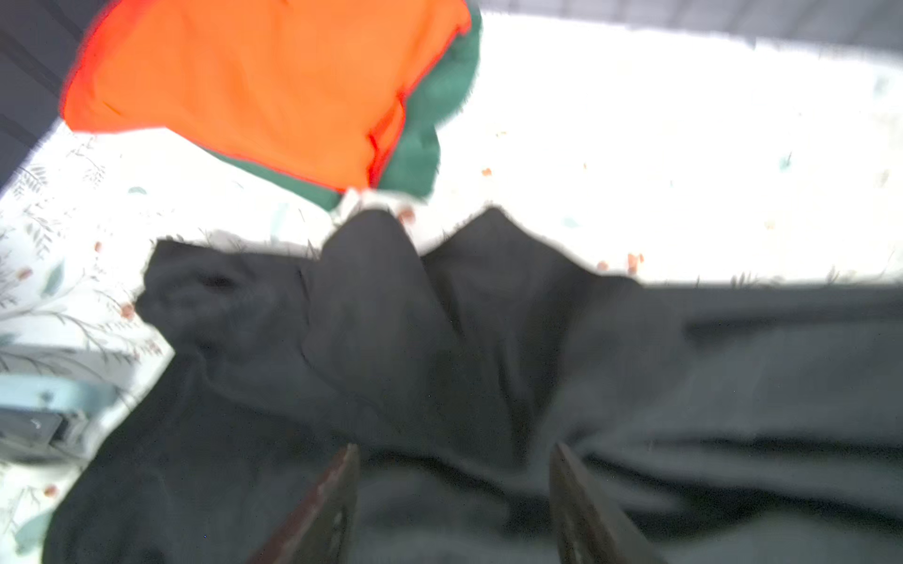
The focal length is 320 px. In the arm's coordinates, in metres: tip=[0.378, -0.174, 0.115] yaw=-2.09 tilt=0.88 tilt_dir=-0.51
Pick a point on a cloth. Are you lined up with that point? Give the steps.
Cloth: pixel (481, 310)
Spot straight below the gripper: (450, 449)
Gap right in the image ~ 0.020 m
Gap up in the image ~ 0.074 m
Image right, in the arm's axes = (cos(yaw), sin(yaw)) = (cos(-2.09), sin(-2.09)) = (-0.496, -0.868)
Image up, in the arm's axes = (-sin(yaw), cos(yaw)) = (0.868, -0.496)
Move = gap right * image right + gap up * image up = 0.020 * (-0.496, -0.868) + 0.074 * (0.868, -0.496) = (0.054, -0.054) m
New position = tip + move = (0.378, -0.174) + (0.054, -0.054) = (0.432, -0.228) m
Length of the move = sqrt(0.054**2 + (-0.054)**2) = 0.076 m
Lined up (within 0.02 m)? 0.076 >= 0.02, so no
